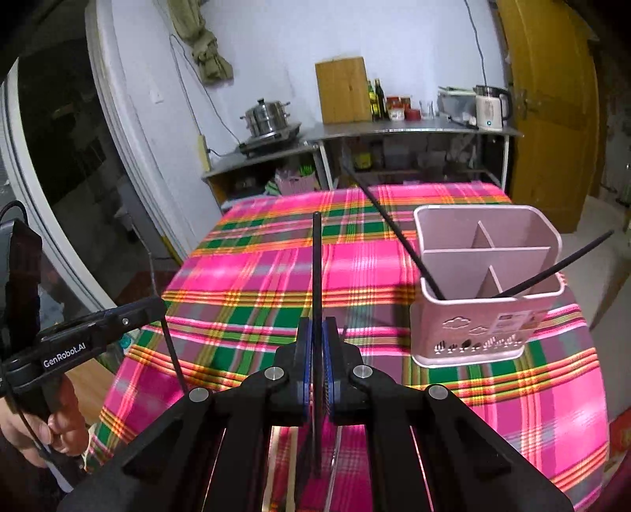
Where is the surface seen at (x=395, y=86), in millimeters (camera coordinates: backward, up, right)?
(-1149, 1109, 504)

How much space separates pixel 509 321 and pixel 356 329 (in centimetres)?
18.3

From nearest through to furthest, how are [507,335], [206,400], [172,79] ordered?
[206,400], [507,335], [172,79]

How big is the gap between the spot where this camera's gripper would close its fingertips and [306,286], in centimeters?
24.3

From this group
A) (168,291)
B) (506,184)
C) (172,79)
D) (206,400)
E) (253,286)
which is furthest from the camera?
(506,184)

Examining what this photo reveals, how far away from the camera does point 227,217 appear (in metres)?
0.651

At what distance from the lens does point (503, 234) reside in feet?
0.663

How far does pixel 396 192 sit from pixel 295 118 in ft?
4.158

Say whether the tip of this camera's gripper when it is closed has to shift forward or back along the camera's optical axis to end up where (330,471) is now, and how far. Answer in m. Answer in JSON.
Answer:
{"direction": "forward", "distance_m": 0.041}

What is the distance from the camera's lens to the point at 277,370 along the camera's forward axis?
79mm

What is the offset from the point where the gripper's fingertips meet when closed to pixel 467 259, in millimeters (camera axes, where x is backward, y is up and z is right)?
(-57, 41, 136)

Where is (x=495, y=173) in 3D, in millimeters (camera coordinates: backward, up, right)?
(-1096, 556, 1107)

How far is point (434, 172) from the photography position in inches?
49.80

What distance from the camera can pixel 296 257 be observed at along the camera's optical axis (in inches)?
16.84

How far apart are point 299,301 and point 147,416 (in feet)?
0.984

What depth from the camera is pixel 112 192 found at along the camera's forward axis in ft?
6.402

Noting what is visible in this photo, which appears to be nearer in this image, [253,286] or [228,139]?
[253,286]

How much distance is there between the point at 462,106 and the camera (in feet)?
3.137

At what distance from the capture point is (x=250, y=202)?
0.693 m

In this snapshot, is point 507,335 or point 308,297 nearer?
point 507,335

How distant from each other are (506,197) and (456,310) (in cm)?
47.5

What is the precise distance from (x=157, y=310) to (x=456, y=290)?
26.6 centimetres

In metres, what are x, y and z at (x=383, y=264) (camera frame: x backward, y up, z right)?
(-0.364, 0.001, 0.106)

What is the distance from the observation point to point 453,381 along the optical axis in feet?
0.676

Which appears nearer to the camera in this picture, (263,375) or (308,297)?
(263,375)

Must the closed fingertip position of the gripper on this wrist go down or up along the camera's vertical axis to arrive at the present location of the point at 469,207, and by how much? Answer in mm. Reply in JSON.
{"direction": "up", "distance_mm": 94}

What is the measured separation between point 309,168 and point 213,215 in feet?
2.283
